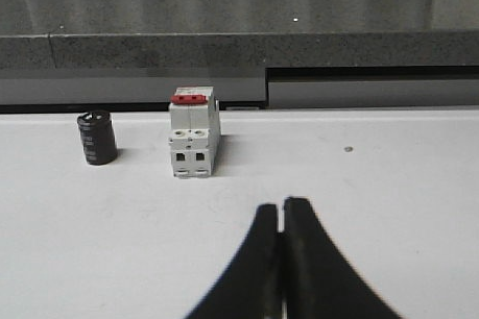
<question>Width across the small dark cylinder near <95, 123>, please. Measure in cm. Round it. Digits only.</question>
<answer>3</answer>
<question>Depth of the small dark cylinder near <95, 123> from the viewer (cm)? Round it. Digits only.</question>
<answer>48</answer>
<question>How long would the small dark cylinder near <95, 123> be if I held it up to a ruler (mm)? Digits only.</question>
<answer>51</answer>
